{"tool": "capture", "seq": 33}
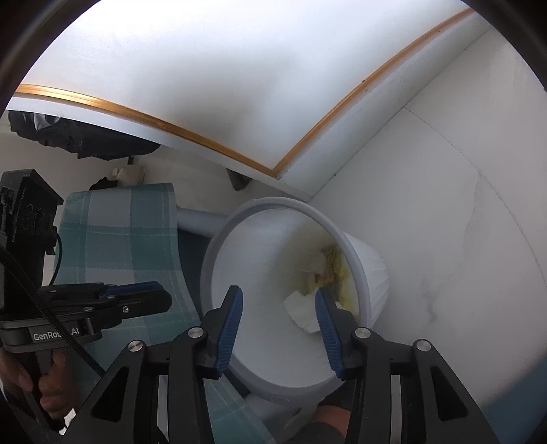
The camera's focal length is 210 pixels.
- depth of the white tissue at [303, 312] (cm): 33.1
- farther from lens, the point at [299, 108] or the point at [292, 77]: point at [299, 108]
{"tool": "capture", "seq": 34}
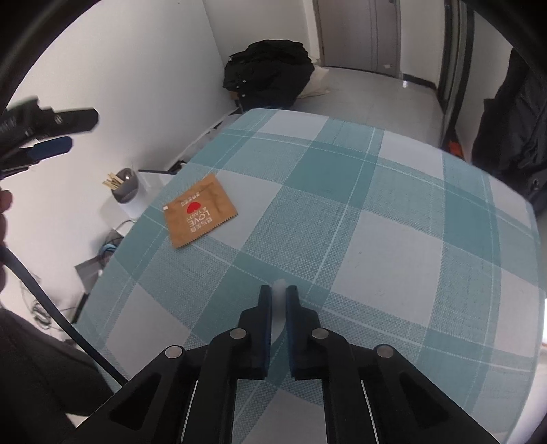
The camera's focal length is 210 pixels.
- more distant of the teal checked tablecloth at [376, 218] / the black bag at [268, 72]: black bag
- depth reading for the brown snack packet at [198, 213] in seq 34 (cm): 18.0
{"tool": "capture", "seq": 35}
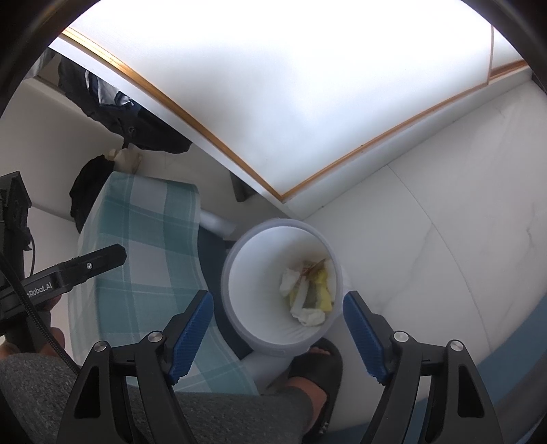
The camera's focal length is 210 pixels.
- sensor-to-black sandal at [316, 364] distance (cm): 38.2
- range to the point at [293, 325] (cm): 41.8
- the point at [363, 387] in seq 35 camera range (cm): 37.3
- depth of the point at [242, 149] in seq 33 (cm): 26.0
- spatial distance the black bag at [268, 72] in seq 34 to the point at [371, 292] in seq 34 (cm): 97.2
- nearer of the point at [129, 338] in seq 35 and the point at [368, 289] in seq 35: point at [129, 338] in seq 35
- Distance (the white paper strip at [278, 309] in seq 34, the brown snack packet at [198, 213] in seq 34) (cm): 11.1
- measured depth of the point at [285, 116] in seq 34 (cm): 25.1
